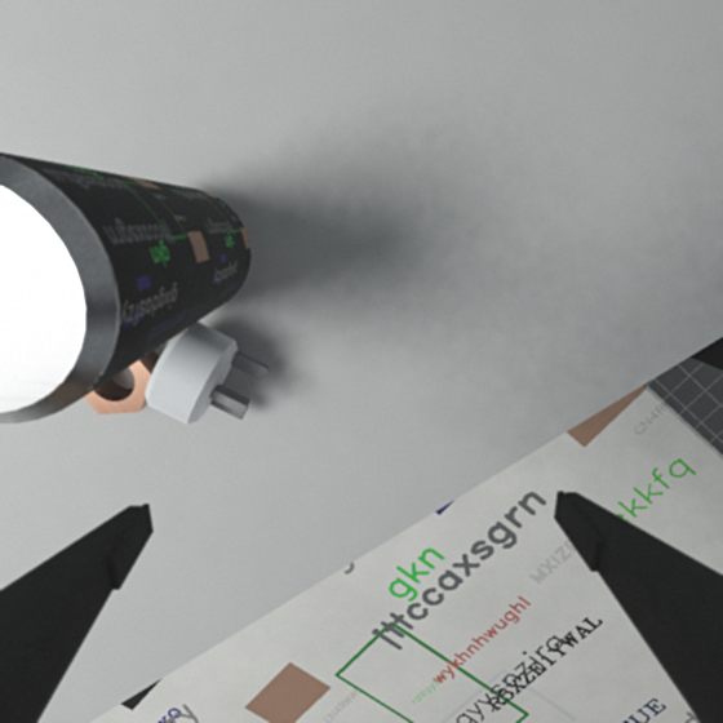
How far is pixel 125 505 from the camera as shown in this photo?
253 millimetres

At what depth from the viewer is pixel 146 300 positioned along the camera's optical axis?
106mm

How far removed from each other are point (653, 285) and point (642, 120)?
0.072 metres

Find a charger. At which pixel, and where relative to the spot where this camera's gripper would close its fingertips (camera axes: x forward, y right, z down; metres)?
[199,375], offset (0.089, -0.063, -0.026)

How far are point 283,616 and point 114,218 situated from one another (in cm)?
24.8

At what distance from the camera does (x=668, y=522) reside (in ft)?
0.858

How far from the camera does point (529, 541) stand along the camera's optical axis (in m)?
0.264

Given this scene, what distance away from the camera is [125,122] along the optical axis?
201 mm

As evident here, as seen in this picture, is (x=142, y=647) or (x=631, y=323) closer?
(x=631, y=323)

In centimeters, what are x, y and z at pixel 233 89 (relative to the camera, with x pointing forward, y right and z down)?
(19.8, -5.3, -11.2)

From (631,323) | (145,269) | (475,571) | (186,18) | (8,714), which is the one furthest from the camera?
(475,571)

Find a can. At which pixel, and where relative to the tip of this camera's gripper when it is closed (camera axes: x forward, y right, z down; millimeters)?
(101, 276), offset (-12, -47, -47)

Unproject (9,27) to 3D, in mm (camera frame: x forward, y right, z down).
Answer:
(191, -139, -132)

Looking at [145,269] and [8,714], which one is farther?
[145,269]

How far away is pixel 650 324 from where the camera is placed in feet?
0.752

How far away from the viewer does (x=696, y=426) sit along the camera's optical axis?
104.6 cm

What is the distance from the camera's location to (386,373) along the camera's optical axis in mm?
234

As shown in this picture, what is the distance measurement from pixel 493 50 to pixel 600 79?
46 mm

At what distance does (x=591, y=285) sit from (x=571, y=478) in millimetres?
101
